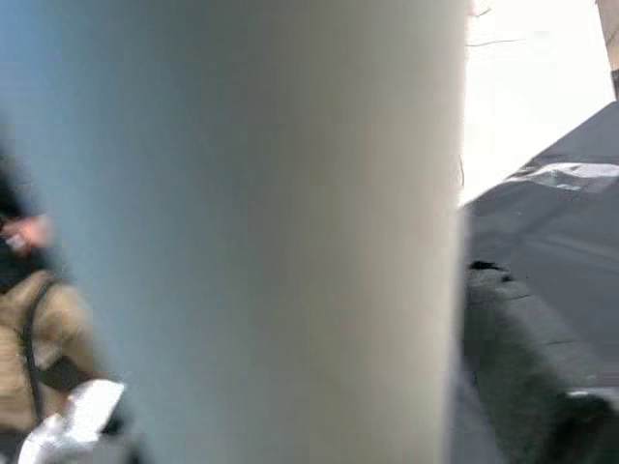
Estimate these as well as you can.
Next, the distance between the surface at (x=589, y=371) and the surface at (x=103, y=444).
8.5 cm.
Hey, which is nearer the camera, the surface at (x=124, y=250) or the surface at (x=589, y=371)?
The surface at (x=124, y=250).
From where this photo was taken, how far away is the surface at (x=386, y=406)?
4.8 cm.
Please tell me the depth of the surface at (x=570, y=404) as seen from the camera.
6.1 cm.
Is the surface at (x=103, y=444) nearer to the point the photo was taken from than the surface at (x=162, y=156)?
No.
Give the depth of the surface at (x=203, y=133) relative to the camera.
3.3 cm.
